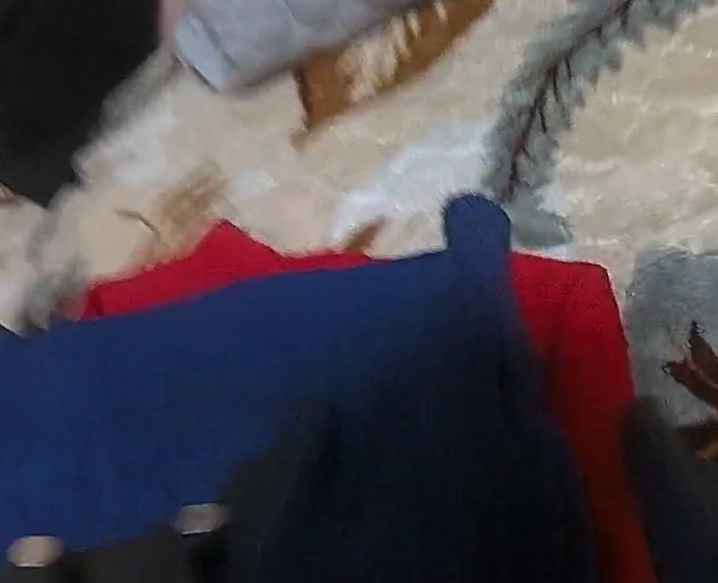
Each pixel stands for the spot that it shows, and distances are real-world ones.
(1) What is the direct line distance between pixel 116,79 and pixel 72,33?
Solution: approx. 56 mm
(2) Can you tell me which is farther away, pixel 423,206 or pixel 276,138?
Solution: pixel 276,138
(3) Pixel 116,79 is less than 600 mm from camera, true? Reply YES or NO.
Solution: YES
